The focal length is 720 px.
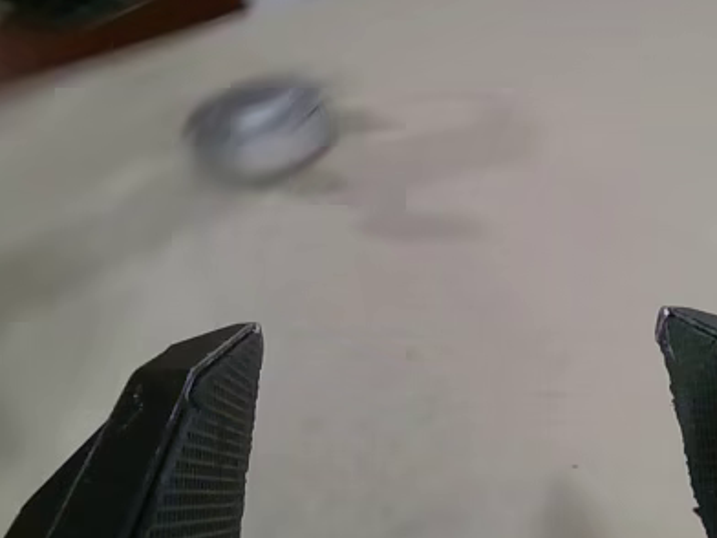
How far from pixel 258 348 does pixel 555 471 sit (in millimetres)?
140

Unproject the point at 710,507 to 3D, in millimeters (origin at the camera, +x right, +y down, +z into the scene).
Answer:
(43, 29, 85)

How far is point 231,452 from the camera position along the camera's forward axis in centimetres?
8.8

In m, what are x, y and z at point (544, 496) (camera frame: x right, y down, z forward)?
(0.055, 0.067, 0.208)

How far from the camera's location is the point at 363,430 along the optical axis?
24.6 cm

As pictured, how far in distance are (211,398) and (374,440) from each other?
6.63 inches

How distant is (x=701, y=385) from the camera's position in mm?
88

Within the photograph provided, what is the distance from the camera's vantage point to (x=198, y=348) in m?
0.088

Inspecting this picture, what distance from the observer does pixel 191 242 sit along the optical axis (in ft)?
1.266

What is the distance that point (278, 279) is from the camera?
13.46 inches

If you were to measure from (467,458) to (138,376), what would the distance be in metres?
0.166

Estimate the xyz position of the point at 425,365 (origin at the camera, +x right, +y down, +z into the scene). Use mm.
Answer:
(25, 36, 266)

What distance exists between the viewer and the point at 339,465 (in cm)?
23.6

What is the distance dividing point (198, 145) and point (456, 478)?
0.319 metres

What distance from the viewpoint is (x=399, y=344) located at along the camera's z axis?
0.280m

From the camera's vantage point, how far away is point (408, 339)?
281mm
